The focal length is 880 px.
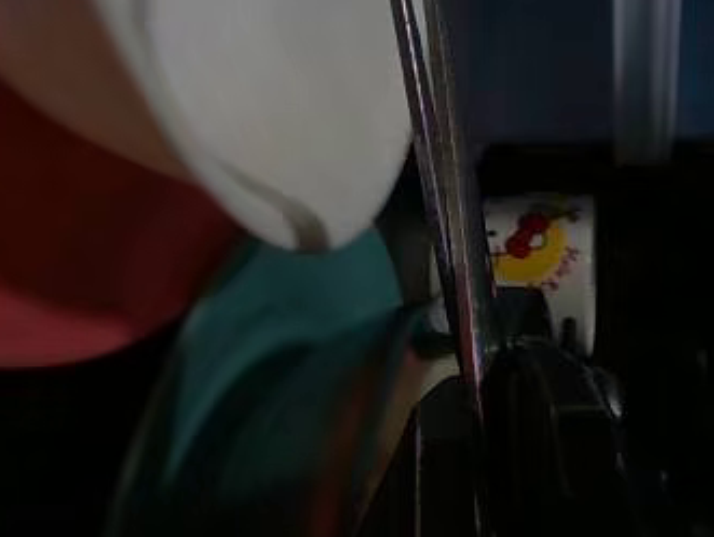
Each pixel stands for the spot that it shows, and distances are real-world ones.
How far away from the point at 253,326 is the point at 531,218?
1.041 ft

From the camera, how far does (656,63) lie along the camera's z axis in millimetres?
362

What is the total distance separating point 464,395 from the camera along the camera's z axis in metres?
0.099

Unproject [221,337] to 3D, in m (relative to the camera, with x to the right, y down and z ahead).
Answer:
(-0.027, 0.014, 0.181)

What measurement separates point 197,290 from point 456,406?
0.092m

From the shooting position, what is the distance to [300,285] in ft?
0.696

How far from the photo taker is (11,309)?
0.135 metres

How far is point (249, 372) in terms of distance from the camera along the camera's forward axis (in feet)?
0.624

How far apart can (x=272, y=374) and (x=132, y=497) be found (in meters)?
0.056

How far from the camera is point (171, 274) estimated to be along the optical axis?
0.171 m

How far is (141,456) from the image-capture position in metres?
0.150

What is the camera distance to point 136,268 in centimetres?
16.4

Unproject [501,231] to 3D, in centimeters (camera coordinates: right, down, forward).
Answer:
(8.2, -2.2, 48.1)

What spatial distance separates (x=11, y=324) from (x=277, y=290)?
0.247 feet

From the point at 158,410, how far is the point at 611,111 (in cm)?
29.9

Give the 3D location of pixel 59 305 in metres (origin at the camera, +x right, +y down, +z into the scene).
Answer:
(-0.048, 0.006, 0.145)

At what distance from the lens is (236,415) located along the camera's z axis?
0.604ft
